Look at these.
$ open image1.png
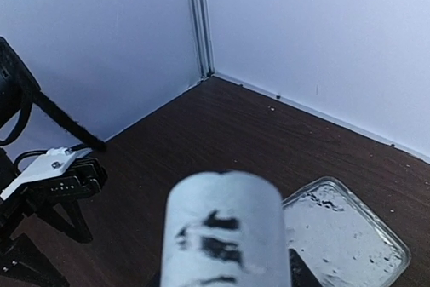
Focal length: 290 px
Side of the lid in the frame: right.
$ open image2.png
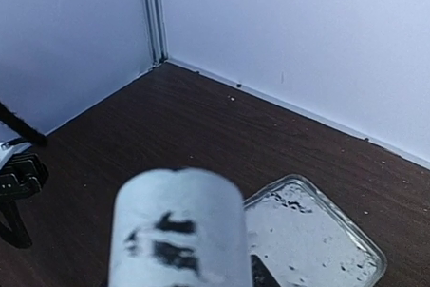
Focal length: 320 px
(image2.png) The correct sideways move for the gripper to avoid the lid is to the left.
